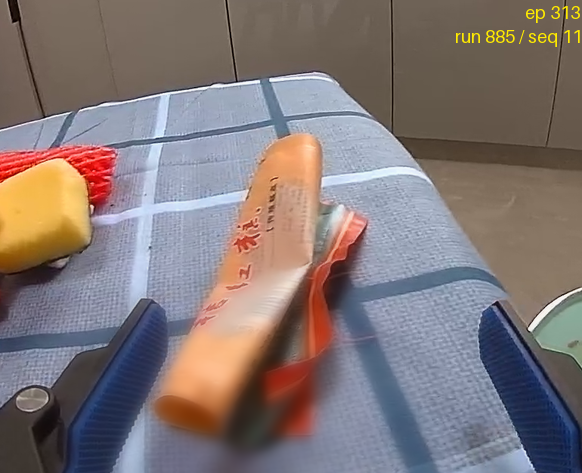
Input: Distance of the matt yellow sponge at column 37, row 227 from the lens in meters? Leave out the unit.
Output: 0.232
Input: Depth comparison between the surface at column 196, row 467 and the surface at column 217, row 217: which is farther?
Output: surface at column 217, row 217
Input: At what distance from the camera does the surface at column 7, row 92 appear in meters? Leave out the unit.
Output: 1.489
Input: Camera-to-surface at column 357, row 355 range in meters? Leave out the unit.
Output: 0.197
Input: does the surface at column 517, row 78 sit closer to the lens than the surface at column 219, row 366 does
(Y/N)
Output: N
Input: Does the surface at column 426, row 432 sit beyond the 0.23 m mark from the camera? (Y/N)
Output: N
